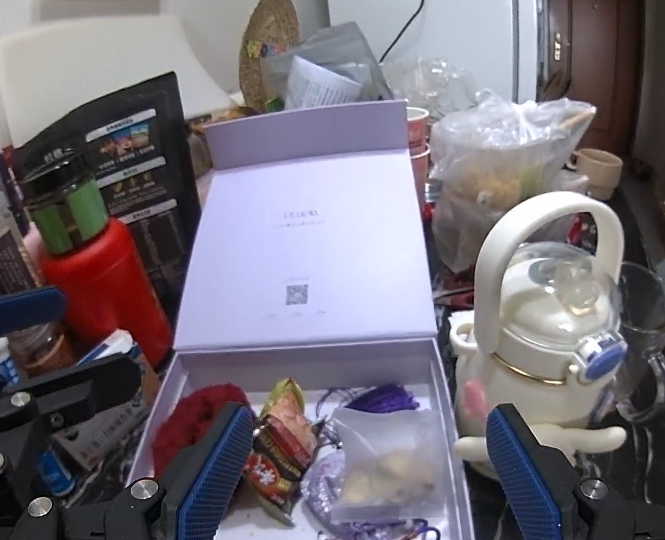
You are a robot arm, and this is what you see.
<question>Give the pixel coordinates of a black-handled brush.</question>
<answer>Not in view</answer>
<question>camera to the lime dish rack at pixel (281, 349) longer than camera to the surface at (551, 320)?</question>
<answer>Lime dish rack not visible</answer>
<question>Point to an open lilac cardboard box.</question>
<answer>(459, 512)</answer>
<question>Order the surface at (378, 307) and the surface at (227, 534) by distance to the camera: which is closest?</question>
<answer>surface at (227, 534)</answer>
